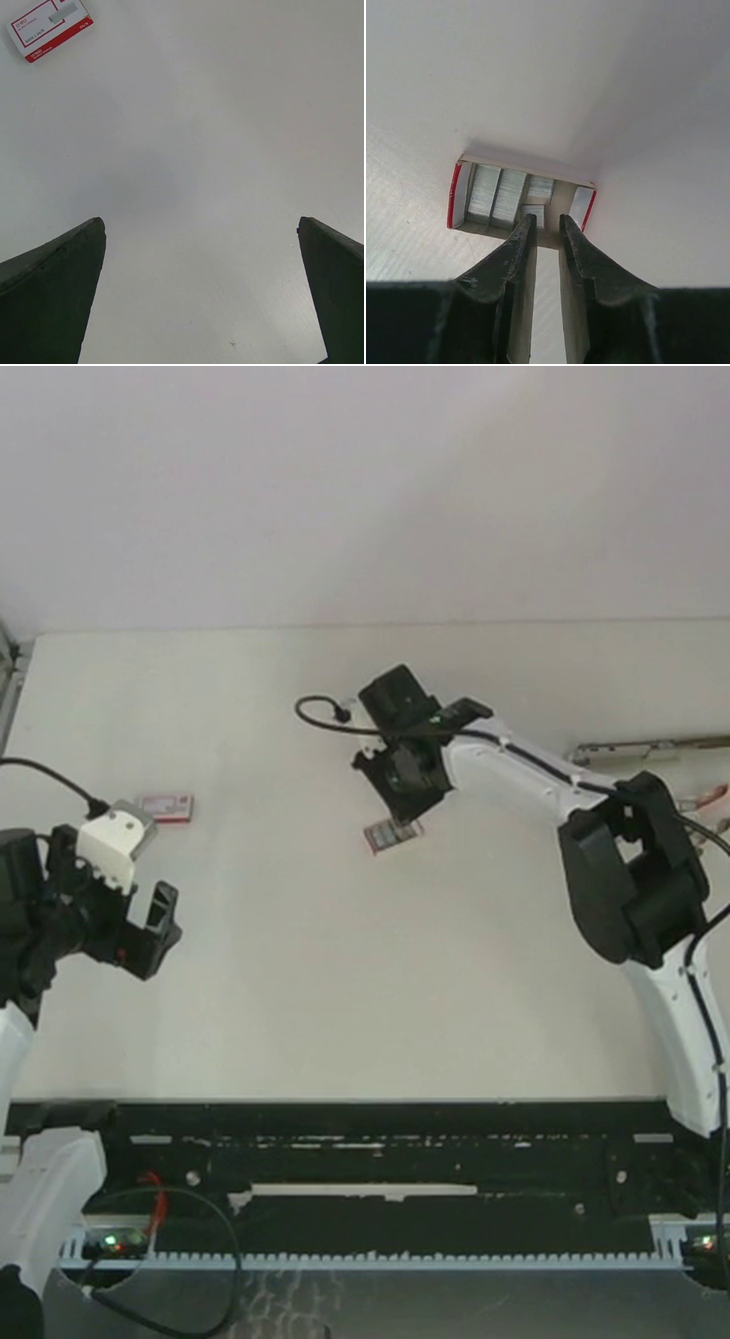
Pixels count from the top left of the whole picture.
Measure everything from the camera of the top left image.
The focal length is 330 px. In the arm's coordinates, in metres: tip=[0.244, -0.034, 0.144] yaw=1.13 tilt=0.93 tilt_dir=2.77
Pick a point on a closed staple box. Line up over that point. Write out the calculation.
Closed staple box: at (48, 27)
Going straight down, the gripper lands at: (216, 214)
Gap right in the picture ~ -0.144 m
Gap up in the picture ~ 0.163 m
Picture right, in the arm's axes = (cos(yaw), sin(yaw)) = (cos(1.13), sin(1.13)) = (0.427, 0.904)
Picture up, in the arm's axes = (-sin(yaw), cos(yaw)) = (-0.904, 0.427)
Move = gap right * picture right + gap up * picture up = -0.144 * (0.427, 0.904) + 0.163 * (-0.904, 0.427) = (-0.209, -0.061) m
New position = tip + move = (0.244, -0.034) + (-0.209, -0.061) = (0.035, -0.095) m
Length of the move = sqrt((-0.209)**2 + (-0.061)**2) = 0.218 m
Lined up before moving (within 0.02 m)? 0.218 >= 0.02, so no
